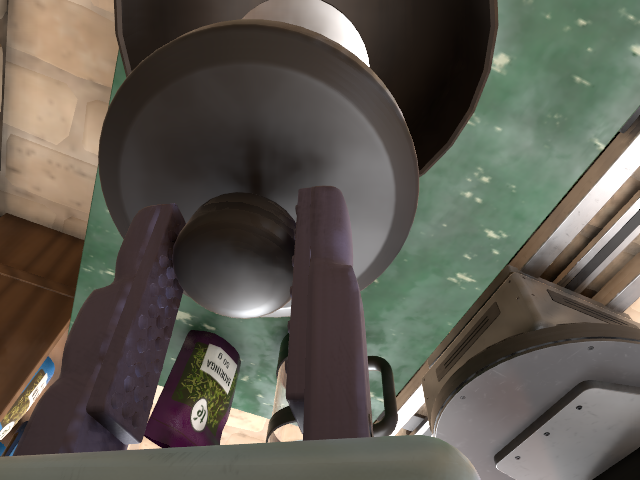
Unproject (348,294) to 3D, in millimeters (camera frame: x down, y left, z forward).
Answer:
(10, -5, 87)

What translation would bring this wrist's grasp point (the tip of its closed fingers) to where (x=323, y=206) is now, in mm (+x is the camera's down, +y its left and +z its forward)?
(0, -6, -13)

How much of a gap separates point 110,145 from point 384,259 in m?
0.089

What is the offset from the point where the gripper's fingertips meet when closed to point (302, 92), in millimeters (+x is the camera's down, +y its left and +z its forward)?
(-31, 0, -1)

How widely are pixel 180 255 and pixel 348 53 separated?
0.226ft

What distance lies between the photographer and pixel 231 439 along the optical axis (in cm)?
124.9

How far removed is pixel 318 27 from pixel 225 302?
198mm

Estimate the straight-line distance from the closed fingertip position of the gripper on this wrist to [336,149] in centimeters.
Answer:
2.1

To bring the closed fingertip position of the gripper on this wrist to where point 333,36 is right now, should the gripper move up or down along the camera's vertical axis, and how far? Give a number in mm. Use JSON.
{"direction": "up", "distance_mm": 108}

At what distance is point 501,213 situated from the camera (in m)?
0.512

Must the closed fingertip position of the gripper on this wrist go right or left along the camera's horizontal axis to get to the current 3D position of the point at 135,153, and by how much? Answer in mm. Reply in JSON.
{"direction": "left", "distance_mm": 47}

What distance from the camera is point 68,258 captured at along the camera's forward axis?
0.848 m

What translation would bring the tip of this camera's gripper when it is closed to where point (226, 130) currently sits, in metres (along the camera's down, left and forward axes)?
(-0.022, 0.020, 0.005)

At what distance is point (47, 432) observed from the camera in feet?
0.248

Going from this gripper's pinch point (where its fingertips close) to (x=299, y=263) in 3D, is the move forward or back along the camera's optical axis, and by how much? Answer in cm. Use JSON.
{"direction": "back", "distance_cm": 2.4}

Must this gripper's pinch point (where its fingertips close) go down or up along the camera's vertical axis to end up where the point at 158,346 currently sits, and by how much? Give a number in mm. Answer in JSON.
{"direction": "down", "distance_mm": 30}

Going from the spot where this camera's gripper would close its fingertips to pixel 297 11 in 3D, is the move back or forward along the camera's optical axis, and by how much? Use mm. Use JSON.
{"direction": "forward", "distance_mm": 132}

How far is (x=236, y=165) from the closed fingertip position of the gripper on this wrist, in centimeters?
2.5

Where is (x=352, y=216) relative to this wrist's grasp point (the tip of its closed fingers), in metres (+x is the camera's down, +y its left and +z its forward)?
(0.000, -0.015, 0.018)

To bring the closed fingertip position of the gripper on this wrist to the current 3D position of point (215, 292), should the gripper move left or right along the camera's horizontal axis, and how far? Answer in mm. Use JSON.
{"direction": "left", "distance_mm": 20}
